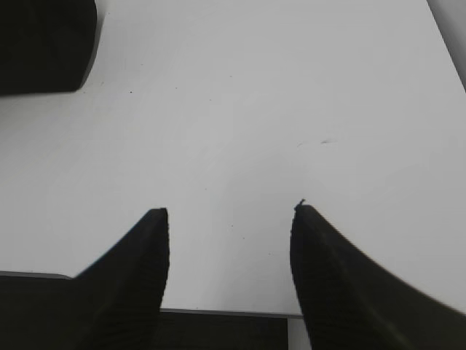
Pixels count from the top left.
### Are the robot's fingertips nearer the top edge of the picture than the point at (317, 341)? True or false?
True.

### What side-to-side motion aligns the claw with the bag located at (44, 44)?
Estimate: 19.1cm left.

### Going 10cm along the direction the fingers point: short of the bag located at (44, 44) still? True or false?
True

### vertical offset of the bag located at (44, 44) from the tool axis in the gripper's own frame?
Move 2.8cm up.

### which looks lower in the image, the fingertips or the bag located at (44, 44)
In the image, the fingertips appear lower than the bag located at (44, 44).

